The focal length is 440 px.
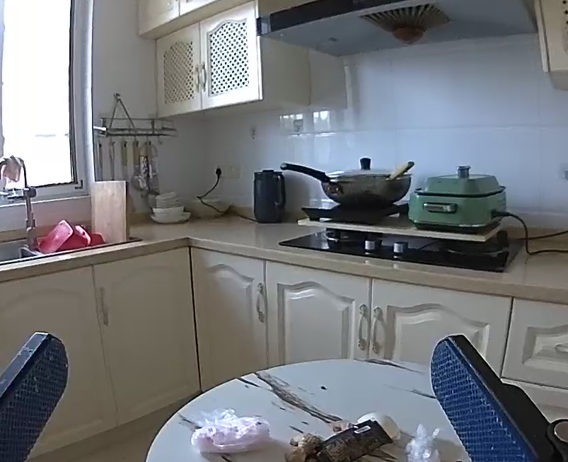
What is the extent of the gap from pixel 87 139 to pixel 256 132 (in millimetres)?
840

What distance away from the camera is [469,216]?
1.098 meters

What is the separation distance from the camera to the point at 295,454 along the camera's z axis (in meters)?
0.501

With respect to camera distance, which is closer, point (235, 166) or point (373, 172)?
point (373, 172)

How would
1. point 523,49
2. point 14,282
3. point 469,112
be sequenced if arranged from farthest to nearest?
1. point 469,112
2. point 523,49
3. point 14,282

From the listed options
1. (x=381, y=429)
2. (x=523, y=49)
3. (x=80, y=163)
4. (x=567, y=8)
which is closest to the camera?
(x=381, y=429)

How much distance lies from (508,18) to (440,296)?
0.868 m

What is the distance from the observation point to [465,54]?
4.725ft

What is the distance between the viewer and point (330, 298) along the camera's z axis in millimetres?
1296

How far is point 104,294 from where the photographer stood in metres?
1.426

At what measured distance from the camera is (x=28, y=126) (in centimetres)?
177.1

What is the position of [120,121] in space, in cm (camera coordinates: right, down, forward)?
(-80.2, -54.0, 200.9)

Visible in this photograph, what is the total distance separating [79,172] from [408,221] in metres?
1.533

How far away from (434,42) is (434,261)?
887 millimetres

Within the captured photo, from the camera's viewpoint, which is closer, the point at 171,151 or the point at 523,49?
the point at 523,49

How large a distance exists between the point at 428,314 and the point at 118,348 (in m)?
1.080

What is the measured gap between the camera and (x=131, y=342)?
1533 mm

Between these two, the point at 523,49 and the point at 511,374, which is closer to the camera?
the point at 511,374

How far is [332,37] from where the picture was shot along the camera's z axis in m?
1.466

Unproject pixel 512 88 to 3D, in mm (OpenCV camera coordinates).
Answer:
(824, -491, 1351)

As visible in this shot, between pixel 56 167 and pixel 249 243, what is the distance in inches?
42.59

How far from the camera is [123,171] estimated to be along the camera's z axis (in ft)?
6.679

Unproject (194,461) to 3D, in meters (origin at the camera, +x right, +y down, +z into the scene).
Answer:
(-0.111, 0.305, 0.511)
